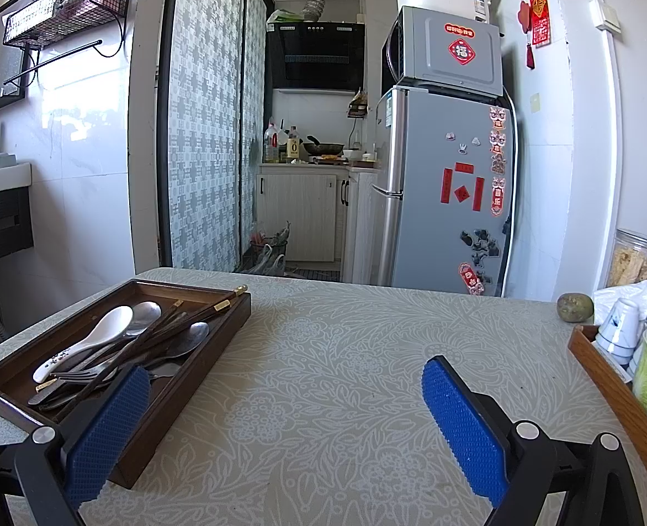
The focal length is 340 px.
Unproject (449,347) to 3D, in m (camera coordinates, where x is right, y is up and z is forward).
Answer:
(0.144, -0.094, 0.357)

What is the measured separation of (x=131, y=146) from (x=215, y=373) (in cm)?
66.1

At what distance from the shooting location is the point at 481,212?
92.6 cm

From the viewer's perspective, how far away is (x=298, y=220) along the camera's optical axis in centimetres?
228.4

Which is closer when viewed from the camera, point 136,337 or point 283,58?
point 136,337

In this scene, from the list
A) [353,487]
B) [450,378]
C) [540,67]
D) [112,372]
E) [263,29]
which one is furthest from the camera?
[263,29]

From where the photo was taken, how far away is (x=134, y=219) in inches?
29.40

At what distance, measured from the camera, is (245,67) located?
1.73 meters

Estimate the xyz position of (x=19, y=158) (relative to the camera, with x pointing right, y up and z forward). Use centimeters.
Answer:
(-90.1, 32.3, 67.2)

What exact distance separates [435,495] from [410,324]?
0.26 metres

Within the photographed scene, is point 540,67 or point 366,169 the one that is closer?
point 540,67

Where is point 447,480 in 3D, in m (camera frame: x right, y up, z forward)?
(0.088, -0.144, 0.183)

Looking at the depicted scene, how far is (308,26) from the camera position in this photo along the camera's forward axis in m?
2.04

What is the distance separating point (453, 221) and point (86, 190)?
101.4 cm

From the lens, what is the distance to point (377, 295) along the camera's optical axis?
0.50 meters

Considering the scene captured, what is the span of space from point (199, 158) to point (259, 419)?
3.982 feet

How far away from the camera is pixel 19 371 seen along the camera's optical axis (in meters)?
0.21

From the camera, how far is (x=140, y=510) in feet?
0.45

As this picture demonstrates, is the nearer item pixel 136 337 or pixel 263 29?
pixel 136 337

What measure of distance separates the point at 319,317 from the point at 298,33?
2.45m

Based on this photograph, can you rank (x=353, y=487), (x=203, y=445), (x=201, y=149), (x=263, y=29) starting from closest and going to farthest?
(x=353, y=487) → (x=203, y=445) → (x=201, y=149) → (x=263, y=29)

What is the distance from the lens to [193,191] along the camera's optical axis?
3.984ft

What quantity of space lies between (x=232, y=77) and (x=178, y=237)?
3.173 feet
